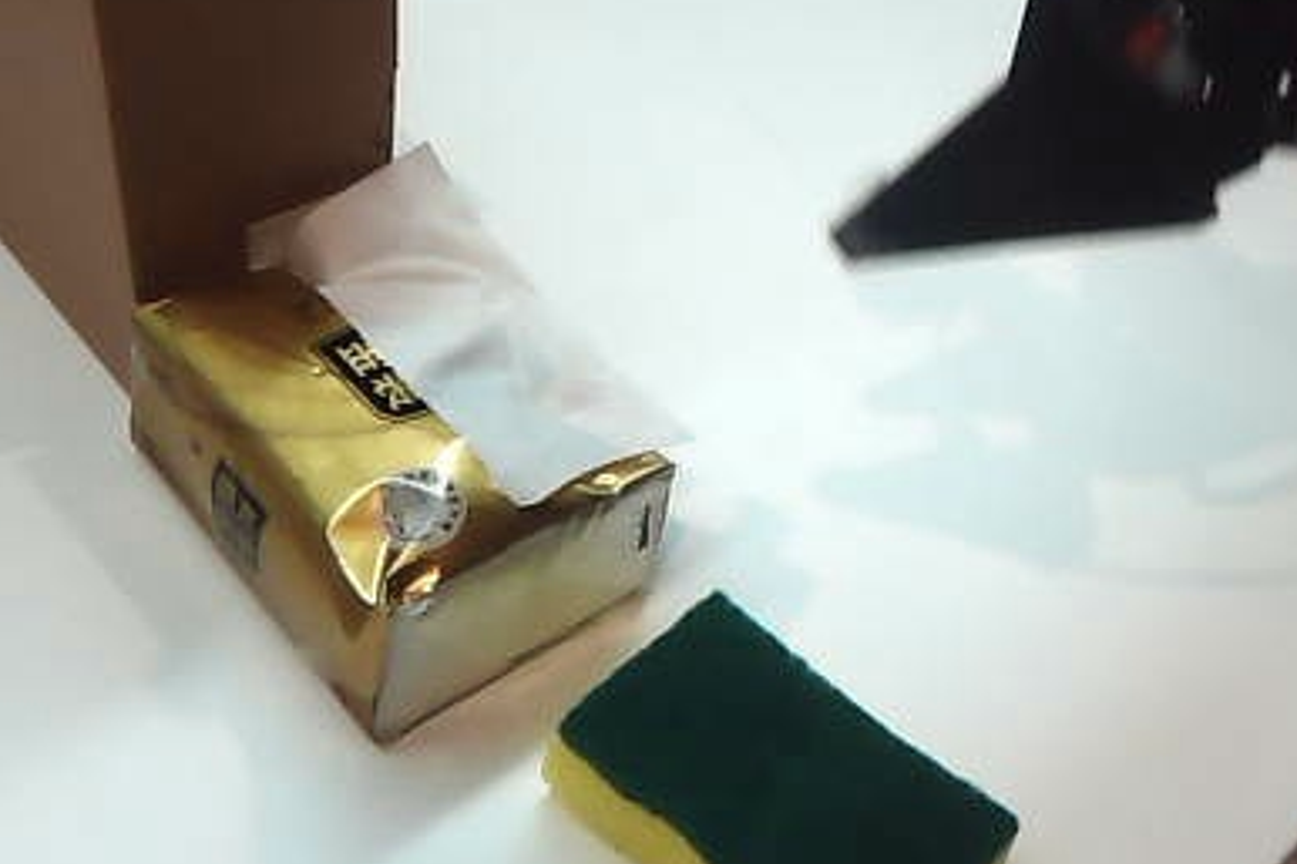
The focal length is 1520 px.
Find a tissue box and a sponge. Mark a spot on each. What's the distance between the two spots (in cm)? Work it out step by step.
Tissue box: pixel (361, 516), depth ≈ 39.3 cm
Sponge: pixel (814, 842), depth ≈ 37.6 cm
Difference across the image ≈ 13.9 cm
Depth difference = 39.3 − 37.6 = 1.7 cm
Total distance = √(difference across the image² + depth difference²) = √(13.9² + 1.7²) = 14.0 cm
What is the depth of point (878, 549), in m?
0.490
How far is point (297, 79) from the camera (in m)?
0.436
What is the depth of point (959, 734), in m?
0.441
